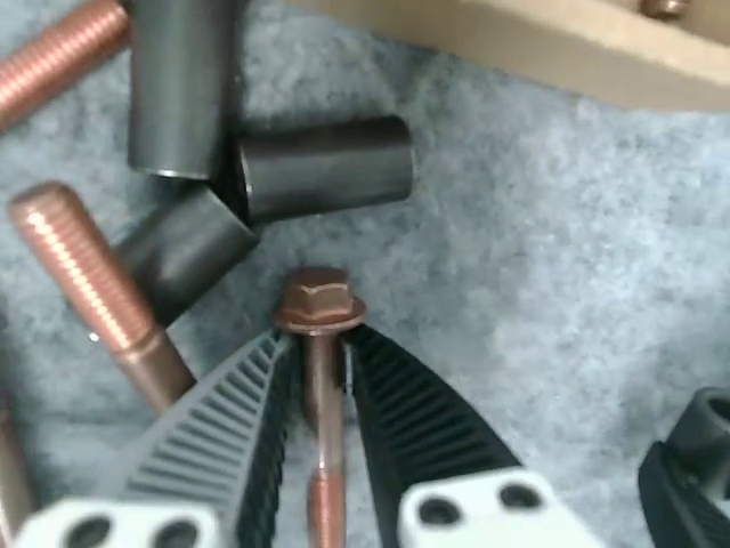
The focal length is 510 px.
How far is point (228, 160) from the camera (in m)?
0.10
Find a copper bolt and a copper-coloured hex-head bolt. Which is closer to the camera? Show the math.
Copper bolt: pixel (49, 214), depth ≈ 7.3 cm
Copper-coloured hex-head bolt: pixel (18, 502), depth ≈ 10.3 cm
Compare the depths: 7.3 < 10.3
Closer to the camera: copper bolt
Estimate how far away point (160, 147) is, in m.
0.09
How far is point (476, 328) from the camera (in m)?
0.13
